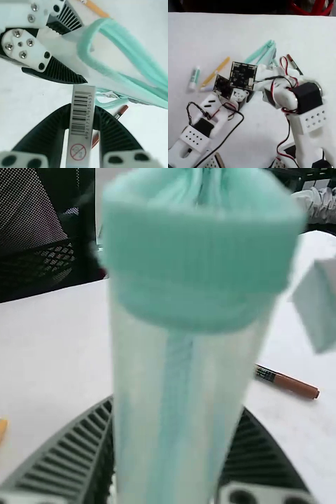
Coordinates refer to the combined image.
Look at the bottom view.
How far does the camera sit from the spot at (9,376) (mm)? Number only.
319
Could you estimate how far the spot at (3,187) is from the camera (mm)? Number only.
573
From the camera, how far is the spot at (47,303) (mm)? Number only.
435
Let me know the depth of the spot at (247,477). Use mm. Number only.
82
